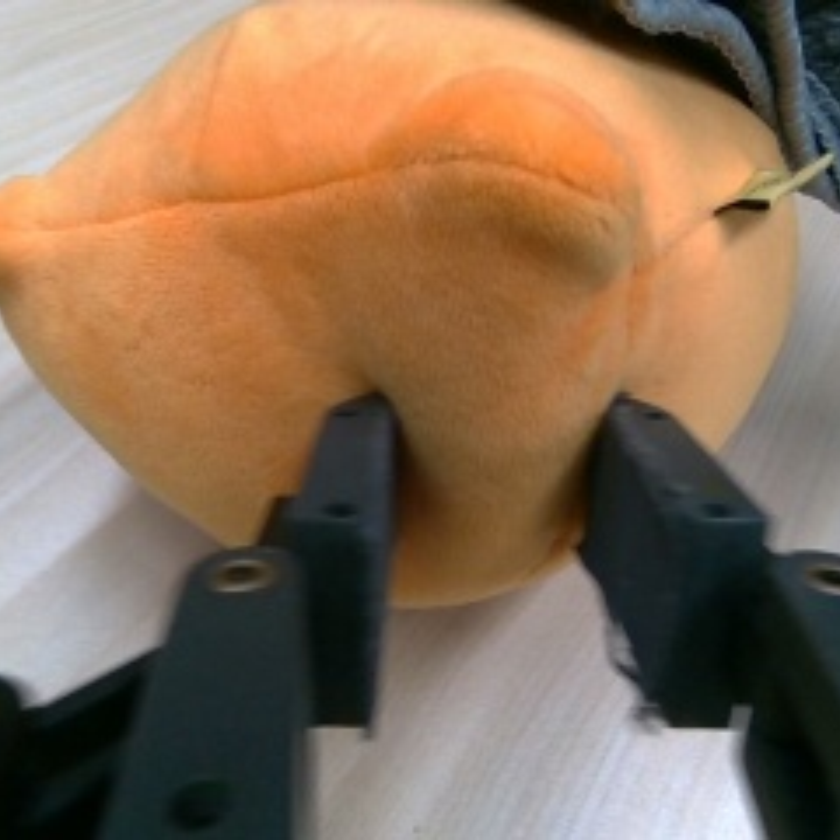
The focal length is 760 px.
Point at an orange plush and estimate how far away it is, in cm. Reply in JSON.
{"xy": [397, 194], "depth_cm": 10.0}
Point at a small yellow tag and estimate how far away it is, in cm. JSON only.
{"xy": [768, 183], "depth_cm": 11.8}
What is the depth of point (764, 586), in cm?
7.1
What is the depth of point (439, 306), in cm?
10.6
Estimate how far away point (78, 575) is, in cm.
15.6
